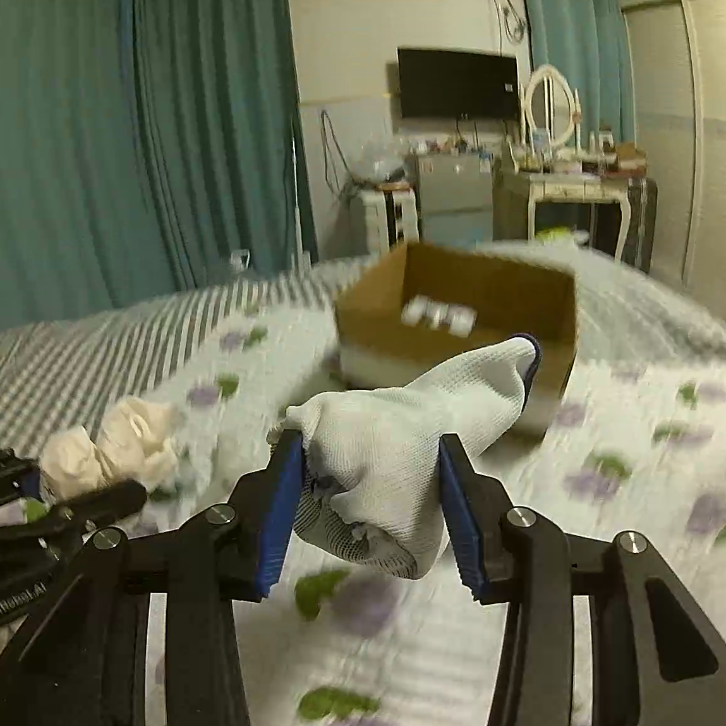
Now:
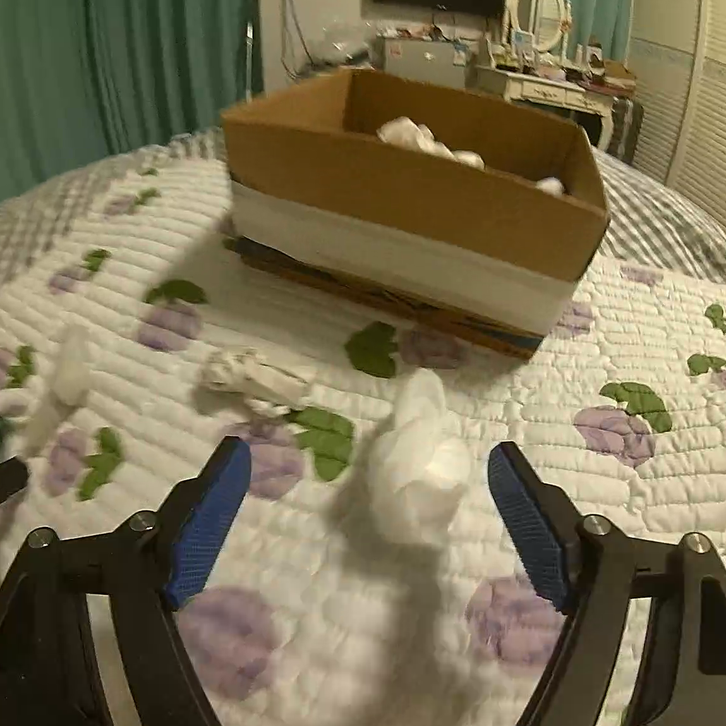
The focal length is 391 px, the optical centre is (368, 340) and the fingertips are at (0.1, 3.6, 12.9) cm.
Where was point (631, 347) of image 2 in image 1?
[613, 425]
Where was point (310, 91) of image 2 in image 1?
[379, 271]
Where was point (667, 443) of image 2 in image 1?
[628, 486]
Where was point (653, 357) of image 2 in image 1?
[628, 430]
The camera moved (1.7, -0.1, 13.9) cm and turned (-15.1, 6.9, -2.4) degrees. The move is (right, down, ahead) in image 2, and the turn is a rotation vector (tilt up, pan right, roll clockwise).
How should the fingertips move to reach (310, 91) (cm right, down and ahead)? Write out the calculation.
Same point in image 1: (379, 271)
Lens distortion: too large to triangulate
Depth ≈ 25.4 cm
Right of the camera ≈ -4.5 cm
Down from the camera ≈ -19.1 cm
Offset = (right, down, depth) − fingertips = (-4.5, -19.1, 25.4) − (0.1, 3.6, 12.9) = (-4.6, -22.7, 12.5) cm
Between the fingers? no
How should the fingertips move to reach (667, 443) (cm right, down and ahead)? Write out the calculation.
Same point in image 1: (628, 486)
Lens distortion: significant, but it mostly cancels in the depth
Corrected for the turn = (628, 486) rotated by (15.1, -6.9, 2.4) degrees = (549, 380)
Shift in x = 549 − 667 = -118 px
Pixels from centre = 549 − 368 = 181 px
Depth = (focal length × move right − pixels from centre × move ahead) ÷ shift = (391 × 1.7 − 181 × 13.9) ÷ (-118) = (664.7 − 2515.9) ÷ (-118) = -1851.2 ÷ (-118) = 15.7 cm
Right of the camera ≈ 15.9 cm
Down from the camera ≈ 5.5 cm
Offset = (right, down, depth) − fingertips = (15.9, 5.5, 15.7) − (0.1, 3.6, 12.9) = (15.8, 1.9, 2.8) cm
Between the fingers? no
